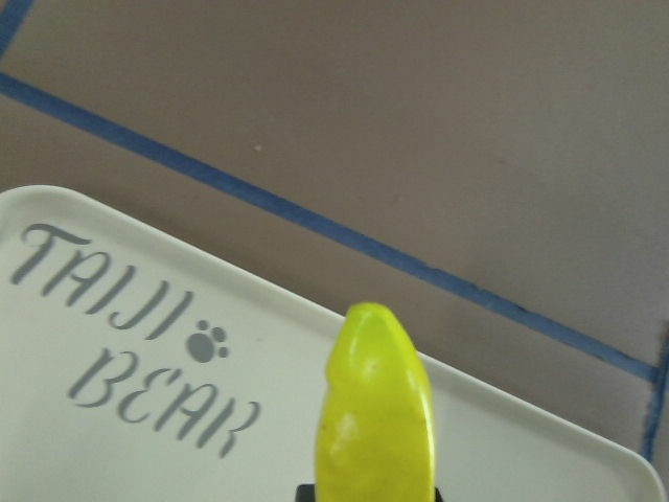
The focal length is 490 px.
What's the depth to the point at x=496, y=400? roughly 0.274 m
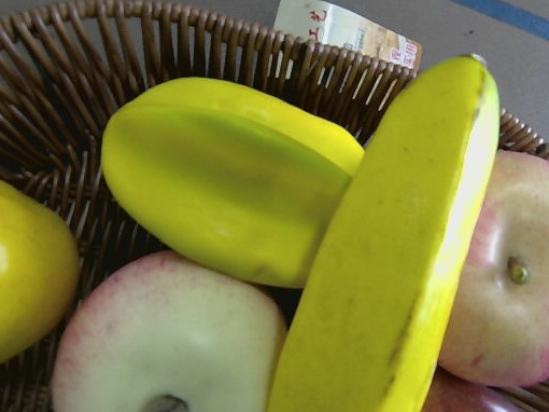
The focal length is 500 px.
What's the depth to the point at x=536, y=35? roughly 0.249 m
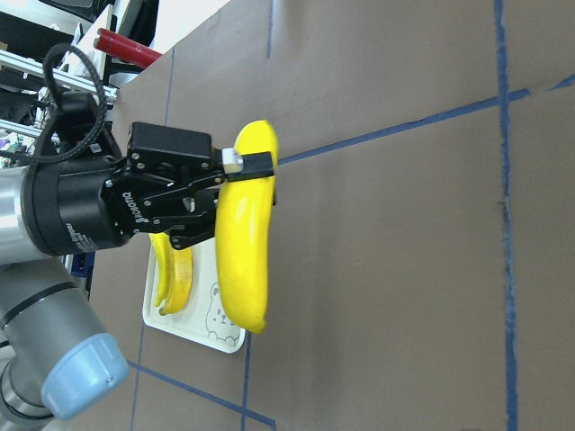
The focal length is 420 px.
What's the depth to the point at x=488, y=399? roughly 0.397 m
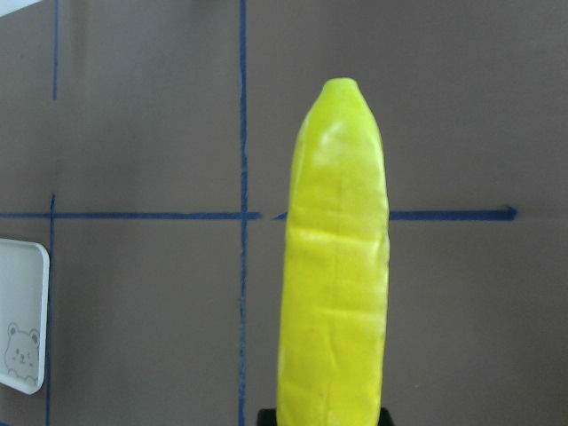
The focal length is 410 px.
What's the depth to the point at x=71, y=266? roughly 0.689 m
